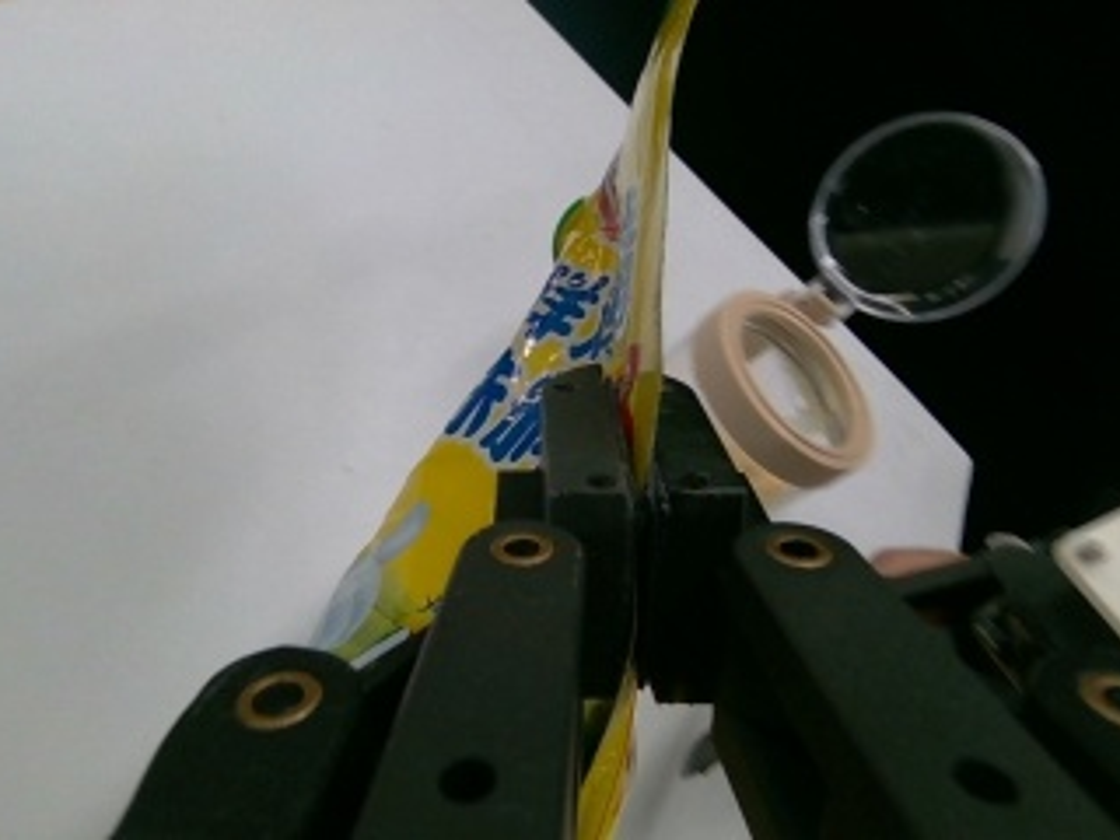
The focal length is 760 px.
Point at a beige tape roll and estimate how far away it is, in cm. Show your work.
Position in the image: (754, 320)
Opposite edges: (728, 303), (833, 478)
Apparent size = √((833 − 728)² + (478 − 303)²) = 204 px
Physical size ≈ 7.4 cm
Distance = focal length × physical size ÷ apparent size = 760 × 7.4 ÷ 204 = 27.6 cm
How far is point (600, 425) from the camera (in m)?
0.099
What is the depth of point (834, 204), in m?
0.301
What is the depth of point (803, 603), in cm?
6.7
